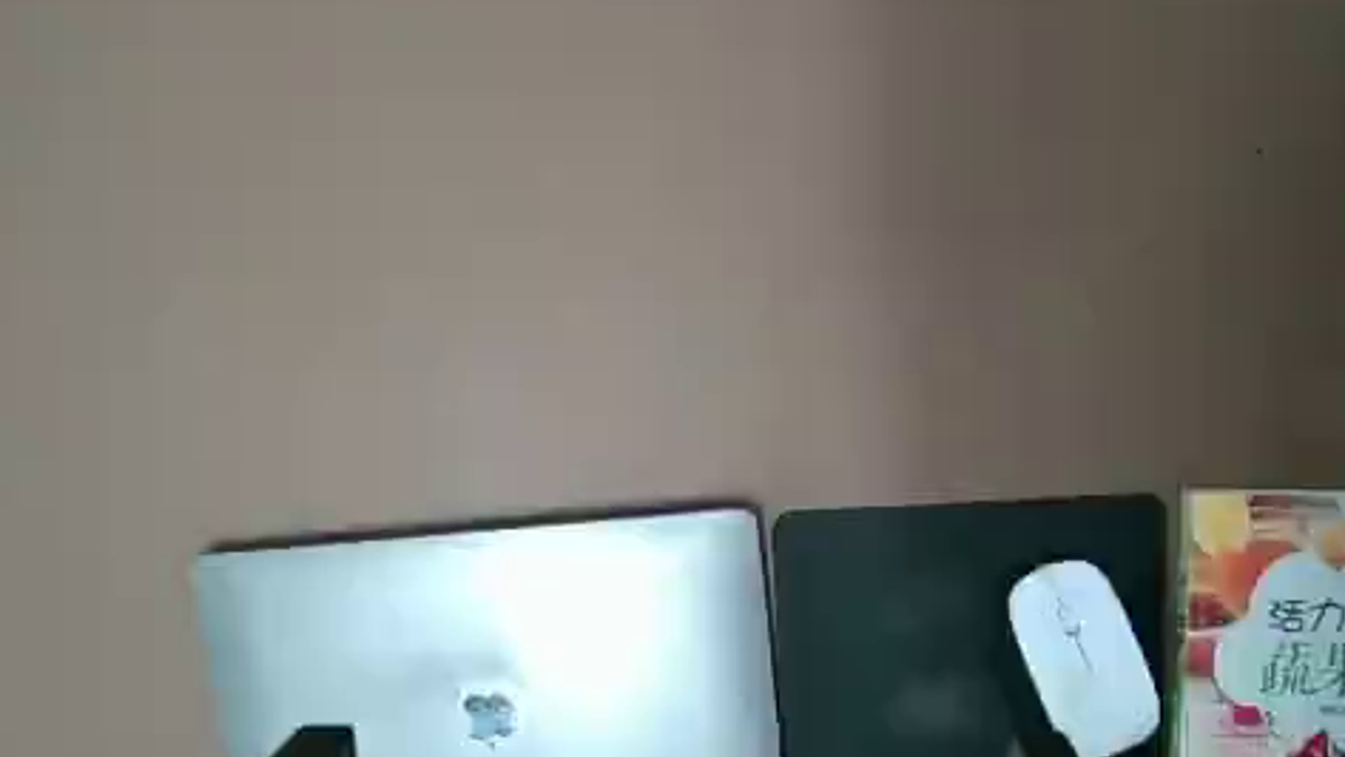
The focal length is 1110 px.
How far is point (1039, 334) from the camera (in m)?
0.57
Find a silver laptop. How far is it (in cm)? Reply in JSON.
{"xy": [553, 690], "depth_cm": 59.6}
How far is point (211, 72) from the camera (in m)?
0.56
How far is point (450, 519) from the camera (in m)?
0.59
